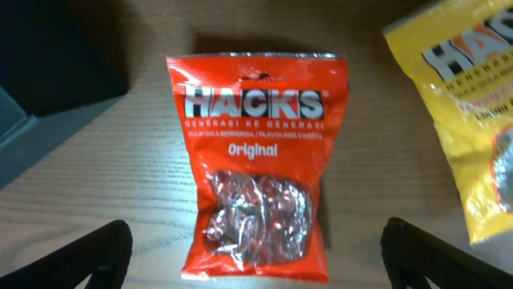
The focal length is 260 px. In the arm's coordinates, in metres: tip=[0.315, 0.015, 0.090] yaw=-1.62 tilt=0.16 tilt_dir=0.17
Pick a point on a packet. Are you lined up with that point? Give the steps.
Packet: at (260, 100)
Going straight down, the gripper lands at: (258, 169)
Offset right in the picture ≈ 0.001 m
Offset up in the picture ≈ 0.041 m
Picture right, in the arm's axes = (cos(yaw), sin(yaw)) = (cos(-1.62), sin(-1.62)) = (-0.049, -0.999)
Picture up, in the arm's axes = (-sin(yaw), cos(yaw)) = (0.999, -0.049)
Move = offset right · picture right + offset up · picture up = 0.001 · (-0.049, -0.999) + 0.041 · (0.999, -0.049) = (0.041, -0.003) m
Goal = tip + move = (0.315, 0.015) + (0.041, -0.003) = (0.356, 0.012) m
Length of the move = √(0.041² + (-0.003)²) = 0.041 m
Lined up (within 0.02 m)? 0.041 ≥ 0.02, so no
